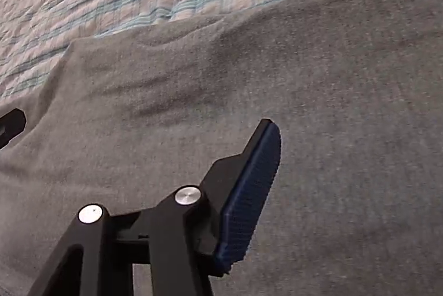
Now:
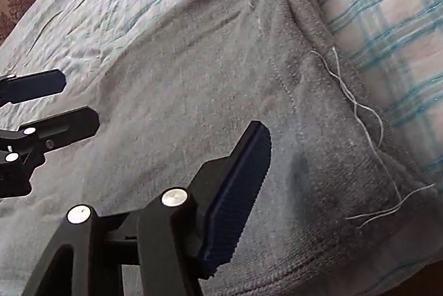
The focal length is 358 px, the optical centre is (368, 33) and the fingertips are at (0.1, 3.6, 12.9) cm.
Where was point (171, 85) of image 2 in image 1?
[380, 98]
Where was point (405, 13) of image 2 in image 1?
out of view
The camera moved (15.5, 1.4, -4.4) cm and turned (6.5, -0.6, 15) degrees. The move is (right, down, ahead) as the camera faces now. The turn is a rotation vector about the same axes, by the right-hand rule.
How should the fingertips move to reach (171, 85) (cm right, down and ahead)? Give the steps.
Same point in image 1: (380, 98)
Lens distortion: too large to triangulate
Estimated depth ~ 21.8 cm
Right of the camera ~ -13.5 cm
Down from the camera ~ 3.6 cm
Offset = (right, down, depth) - fingertips = (-13.5, 3.6, 21.8) - (0.1, 3.6, 12.9) = (-13.6, 0.0, 8.9) cm
Between the fingers? no
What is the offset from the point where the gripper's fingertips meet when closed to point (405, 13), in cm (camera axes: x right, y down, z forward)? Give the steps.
Same point in image 1: out of view, so can't triangulate
Estimated depth ~ 16.8 cm
Right of the camera = (x - centre x) * depth / focal length = (405 - 368) * 16.8 / 358 = 1.7 cm
Down from the camera = (y - centre y) * depth / focal length = (13 - 33) * 16.8 / 358 = -0.9 cm
Offset = (right, down, depth) - fingertips = (1.7, -0.9, 16.8) - (0.1, 3.6, 12.9) = (1.6, -4.5, 3.9) cm
Between the fingers? no
